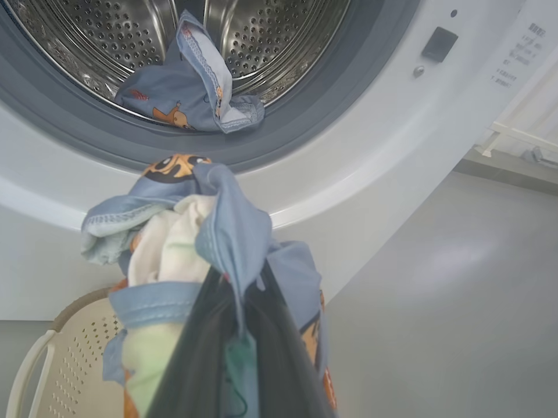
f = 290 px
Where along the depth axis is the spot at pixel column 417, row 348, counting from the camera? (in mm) Estimated at 761 mm.
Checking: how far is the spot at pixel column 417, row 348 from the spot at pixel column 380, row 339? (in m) About 0.122 m, straight-line.
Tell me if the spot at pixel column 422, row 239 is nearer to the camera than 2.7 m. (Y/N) Y.
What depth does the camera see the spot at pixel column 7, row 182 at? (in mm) Looks like 220 mm.
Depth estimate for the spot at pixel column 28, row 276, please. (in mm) I'd estimate 290 mm.
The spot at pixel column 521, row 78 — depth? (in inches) Somewhere near 9.6 in.
